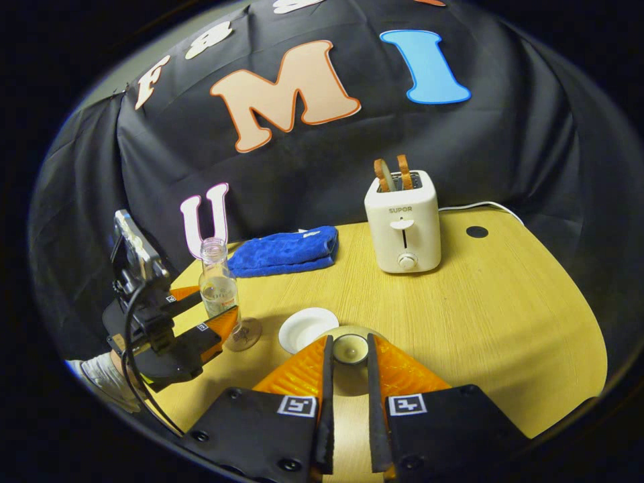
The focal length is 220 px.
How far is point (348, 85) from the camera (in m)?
0.414
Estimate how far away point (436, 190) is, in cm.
54.9
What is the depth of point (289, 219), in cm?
71.8
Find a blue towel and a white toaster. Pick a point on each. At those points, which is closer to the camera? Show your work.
Blue towel: pixel (257, 260), depth ≈ 55.9 cm
White toaster: pixel (400, 210), depth ≈ 33.0 cm
Compare the depths: 33.0 < 55.9
Answer: white toaster
